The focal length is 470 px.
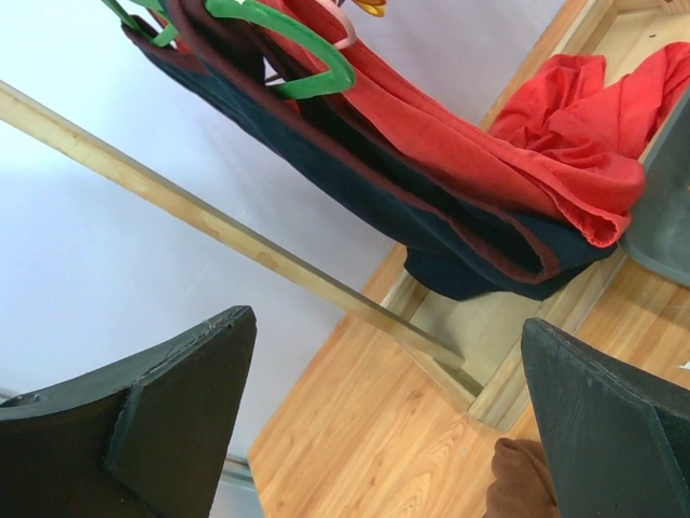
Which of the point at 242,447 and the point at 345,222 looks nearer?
the point at 345,222

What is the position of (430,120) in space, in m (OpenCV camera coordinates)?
(0.050, -0.080, 0.267)

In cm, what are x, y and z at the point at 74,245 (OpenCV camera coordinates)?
(-33.6, -1.7, 61.3)

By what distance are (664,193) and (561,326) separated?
0.16 m

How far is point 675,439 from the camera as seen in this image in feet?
0.21

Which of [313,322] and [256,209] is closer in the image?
[256,209]

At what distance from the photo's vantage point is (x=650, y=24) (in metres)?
0.57

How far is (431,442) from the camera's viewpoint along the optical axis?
20.52 inches

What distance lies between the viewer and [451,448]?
496mm

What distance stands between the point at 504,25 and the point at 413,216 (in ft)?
1.80

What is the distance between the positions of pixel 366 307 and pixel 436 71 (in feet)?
1.44

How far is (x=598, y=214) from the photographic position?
32.4 cm

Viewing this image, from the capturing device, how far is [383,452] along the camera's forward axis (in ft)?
1.87

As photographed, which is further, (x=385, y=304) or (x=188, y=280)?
(x=188, y=280)

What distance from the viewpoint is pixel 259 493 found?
72.0 cm

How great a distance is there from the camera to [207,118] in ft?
2.03

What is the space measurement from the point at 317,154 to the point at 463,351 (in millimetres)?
333
